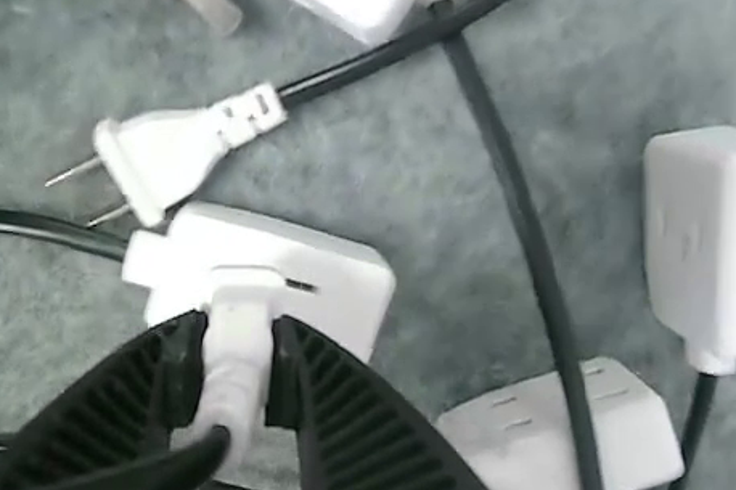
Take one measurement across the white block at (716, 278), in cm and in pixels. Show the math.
Physical span ≈ 5.8 cm
Endpoints: (716, 127), (716, 375)
Apparent span = 375 - 127 = 248 px
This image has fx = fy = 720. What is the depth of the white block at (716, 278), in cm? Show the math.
Depth = focal length · physical span / apparent span = 720 · 5.8 / 248 = 16.8 cm
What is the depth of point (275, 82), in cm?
16.6
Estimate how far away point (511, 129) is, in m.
0.171
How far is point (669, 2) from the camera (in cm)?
16.7
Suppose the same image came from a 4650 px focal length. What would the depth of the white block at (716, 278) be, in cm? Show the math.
Depth = focal length · physical span / apparent span = 4650 · 5.8 / 248 = 108.8 cm
